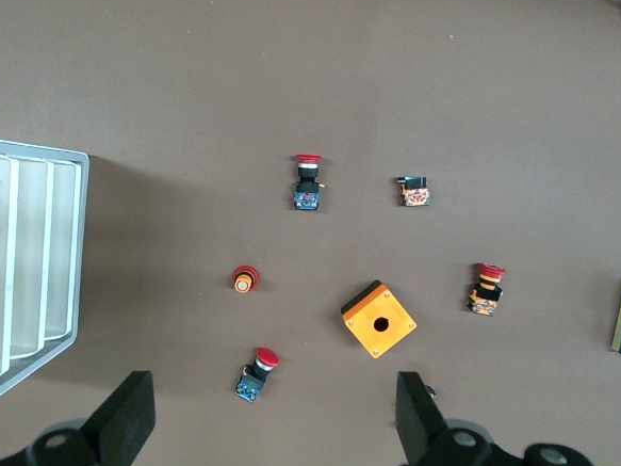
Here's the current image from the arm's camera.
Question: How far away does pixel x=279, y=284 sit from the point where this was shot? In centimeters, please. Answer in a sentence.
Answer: Measured from the camera, pixel x=279, y=284 is 63.1 cm away.

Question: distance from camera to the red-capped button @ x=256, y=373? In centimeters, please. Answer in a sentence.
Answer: The distance between the lens and the red-capped button @ x=256, y=373 is 62.5 cm.

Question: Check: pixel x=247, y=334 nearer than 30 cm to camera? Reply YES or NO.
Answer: NO

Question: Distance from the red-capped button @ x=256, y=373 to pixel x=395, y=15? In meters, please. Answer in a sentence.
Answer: The red-capped button @ x=256, y=373 lies at a distance from pixel x=395, y=15 of about 0.563 m.

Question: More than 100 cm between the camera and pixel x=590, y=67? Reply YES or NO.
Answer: NO

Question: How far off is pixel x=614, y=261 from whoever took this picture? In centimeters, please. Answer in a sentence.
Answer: Measured from the camera, pixel x=614, y=261 is 65.4 cm away.

